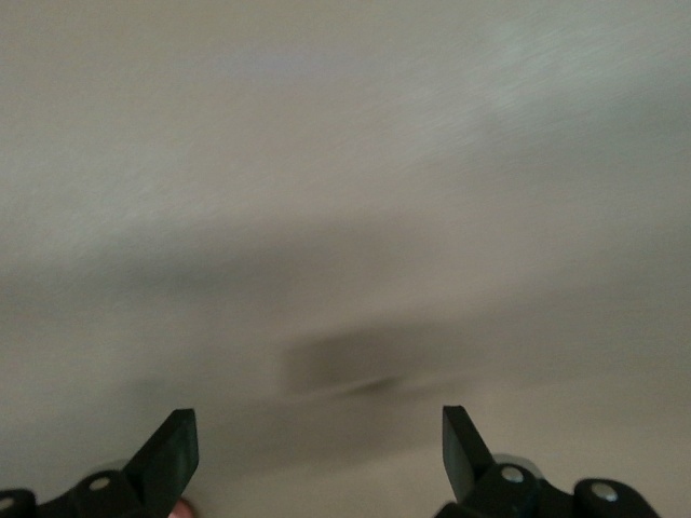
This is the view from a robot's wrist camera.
- the point at column 249, row 269 depth estimate: 18.5 cm
- depth to the point at column 652, row 199: 17.2 cm
- camera range to the point at column 485, row 434: 19.4 cm
- the point at column 349, row 411 distance from viewpoint: 19.5 cm
- the point at column 485, row 434–the point at column 653, row 468 distance: 8.1 cm
- the point at column 596, row 286 z-depth: 17.9 cm
- the point at column 401, row 344 z distance from camera: 18.8 cm
- the point at column 653, row 468 depth value: 19.4 cm
